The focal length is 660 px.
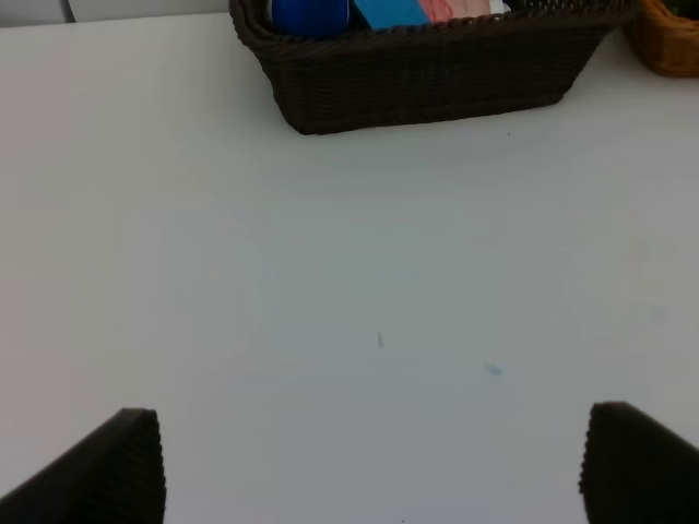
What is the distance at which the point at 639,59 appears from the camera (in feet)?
1.905

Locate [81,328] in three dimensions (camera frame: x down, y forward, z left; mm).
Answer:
(42, 405, 161)

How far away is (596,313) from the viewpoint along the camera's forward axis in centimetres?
41.4

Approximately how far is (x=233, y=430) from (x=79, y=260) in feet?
0.538

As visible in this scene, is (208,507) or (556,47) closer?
(208,507)

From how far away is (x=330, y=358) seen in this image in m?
0.392

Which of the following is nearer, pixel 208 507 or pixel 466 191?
pixel 208 507

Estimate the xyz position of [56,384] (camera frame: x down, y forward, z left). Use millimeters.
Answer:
(72, 381, 166)

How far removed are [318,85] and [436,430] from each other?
0.247 metres

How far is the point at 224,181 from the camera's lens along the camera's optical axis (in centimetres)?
48.6

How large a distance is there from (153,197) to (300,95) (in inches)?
5.02

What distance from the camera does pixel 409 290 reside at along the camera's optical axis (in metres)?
0.424

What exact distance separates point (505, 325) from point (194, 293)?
195 millimetres

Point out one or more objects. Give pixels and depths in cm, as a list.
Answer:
- tan basket (668, 45): 52.8 cm
- dark basket (426, 76): 47.5 cm

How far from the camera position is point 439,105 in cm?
50.9

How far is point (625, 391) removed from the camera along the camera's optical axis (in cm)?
38.0

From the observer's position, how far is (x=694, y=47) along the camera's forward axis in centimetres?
52.2
